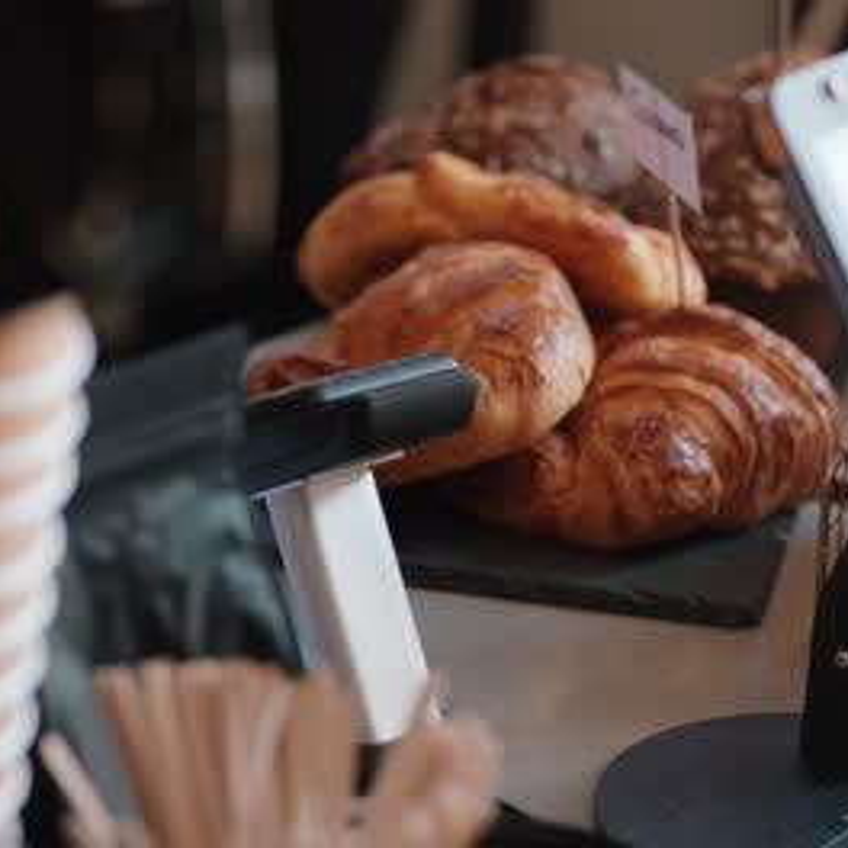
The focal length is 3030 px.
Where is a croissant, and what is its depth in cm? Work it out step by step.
Pixel: (493, 216)
Endpoints: (319, 216), (692, 258)
Apparent size = √((692 − 319)² + (258 − 216)²) = 375 px
Physical size ≈ 16.4 cm
Distance from the camera = focal length × physical size ÷ apparent size = 3030 × 16.4 ÷ 375 = 132.5 cm
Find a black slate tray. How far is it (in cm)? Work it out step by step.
Pixel: (589, 573)
Endpoints: (396, 544), (772, 586)
Apparent size = √((772 − 396)² + (586 − 544)²) = 378 px
Physical size ≈ 14.8 cm
Distance from the camera = focal length × physical size ÷ apparent size = 3030 × 14.8 ÷ 378 = 118.6 cm
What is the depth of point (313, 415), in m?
0.90
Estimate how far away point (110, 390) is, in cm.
81.2
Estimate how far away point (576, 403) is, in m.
1.25
